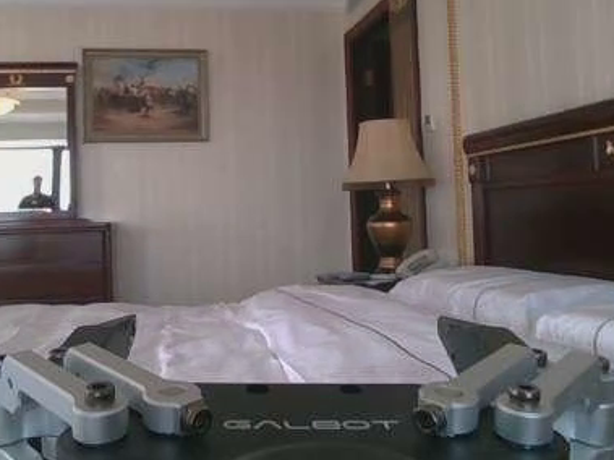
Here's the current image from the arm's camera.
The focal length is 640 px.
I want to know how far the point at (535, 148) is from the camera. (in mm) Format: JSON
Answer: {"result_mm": 2179}
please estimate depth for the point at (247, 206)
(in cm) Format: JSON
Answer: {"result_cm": 411.3}
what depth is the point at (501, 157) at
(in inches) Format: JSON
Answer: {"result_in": 93.9}
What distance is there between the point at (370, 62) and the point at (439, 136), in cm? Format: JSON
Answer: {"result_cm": 128.3}
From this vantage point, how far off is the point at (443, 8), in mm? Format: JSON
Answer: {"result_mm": 2847}
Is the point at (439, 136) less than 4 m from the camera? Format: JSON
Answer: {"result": true}
